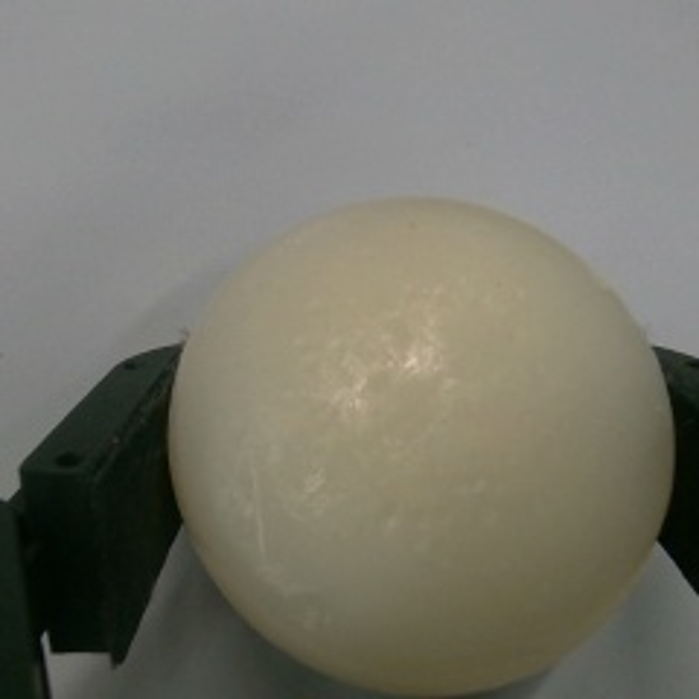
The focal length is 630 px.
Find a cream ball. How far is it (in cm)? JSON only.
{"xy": [420, 415], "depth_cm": 6.7}
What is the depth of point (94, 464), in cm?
6.6
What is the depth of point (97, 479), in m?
0.065
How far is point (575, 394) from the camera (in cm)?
7.0
